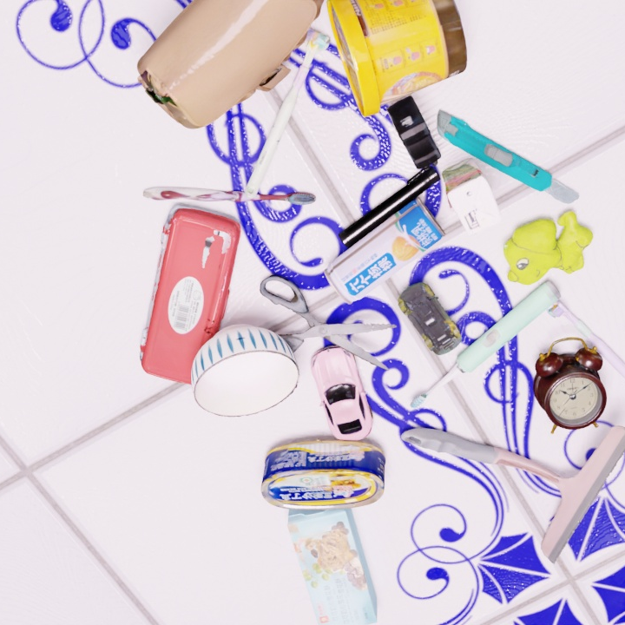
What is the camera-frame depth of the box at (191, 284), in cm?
90.0
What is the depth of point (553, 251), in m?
0.897
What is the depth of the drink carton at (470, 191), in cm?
84.2
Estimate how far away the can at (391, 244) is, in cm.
88.8
